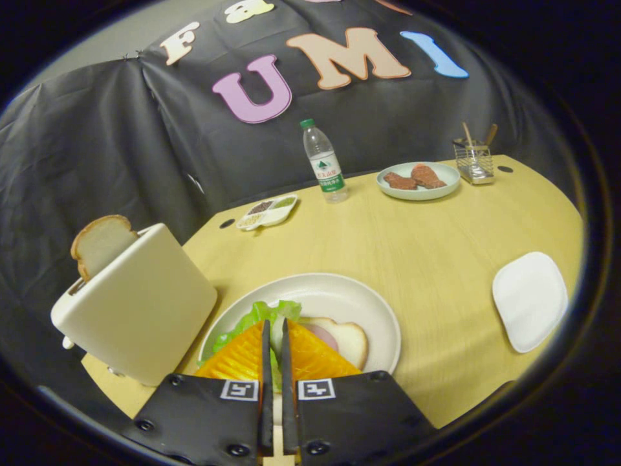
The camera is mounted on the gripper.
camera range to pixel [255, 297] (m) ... 0.26
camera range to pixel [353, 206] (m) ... 0.49
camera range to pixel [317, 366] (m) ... 0.09
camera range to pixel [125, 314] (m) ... 0.15
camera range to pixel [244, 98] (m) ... 0.68
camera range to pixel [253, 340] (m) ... 0.11
